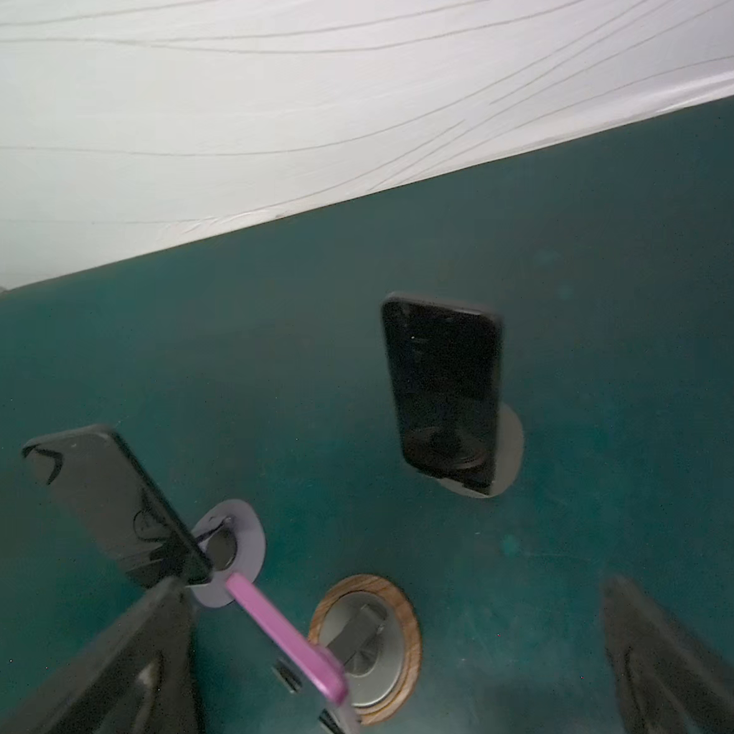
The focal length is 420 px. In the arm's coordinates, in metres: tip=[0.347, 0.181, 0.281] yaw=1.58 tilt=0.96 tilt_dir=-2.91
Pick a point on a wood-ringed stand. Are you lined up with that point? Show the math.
Wood-ringed stand: at (408, 621)
Spot straight below the gripper: (496, 589)
Error right in the image ≈ -0.070 m
Error up in the image ≈ -0.020 m
Image right, in the arm's axes = (cos(yaw), sin(yaw)) = (cos(1.58), sin(1.58)) = (-0.009, 1.000)
Image up, in the arm's axes = (-sin(yaw), cos(yaw)) = (-1.000, -0.009)
Move = error right × image right + error up × image up = -0.070 × (-0.009, 1.000) + (-0.020) × (-1.000, -0.009) = (0.021, -0.070) m
Goal = tip + move = (0.347, 0.181) + (0.021, -0.070) = (0.368, 0.111) m
Distance to move = √(0.021² + (-0.070)²) = 0.073 m
Lined up (within 0.02 m)? 0.073 ≥ 0.02, so no
